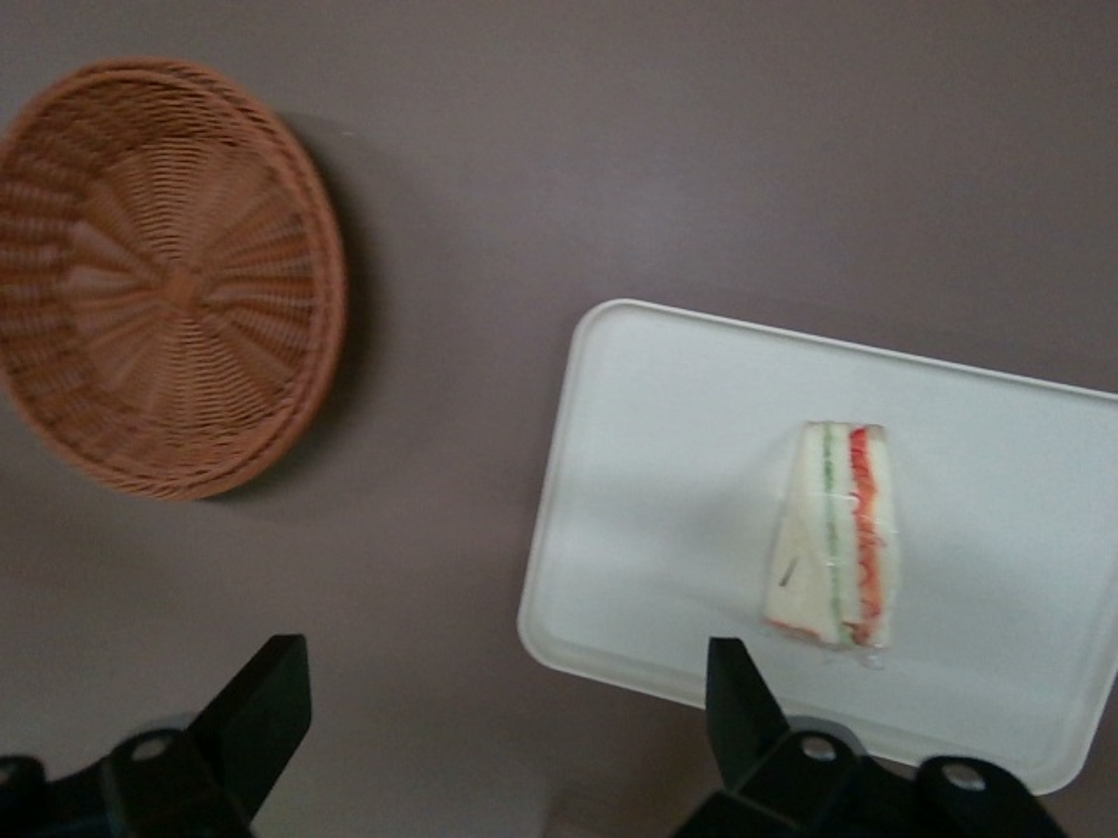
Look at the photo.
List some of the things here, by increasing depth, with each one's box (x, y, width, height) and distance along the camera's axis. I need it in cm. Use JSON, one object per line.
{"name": "wrapped sandwich", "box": [765, 422, 135, 227], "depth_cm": 41.1}
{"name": "white plastic tray", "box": [519, 300, 599, 493], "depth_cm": 45.9}
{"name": "brown wicker basket", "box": [0, 59, 346, 440], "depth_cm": 49.7}

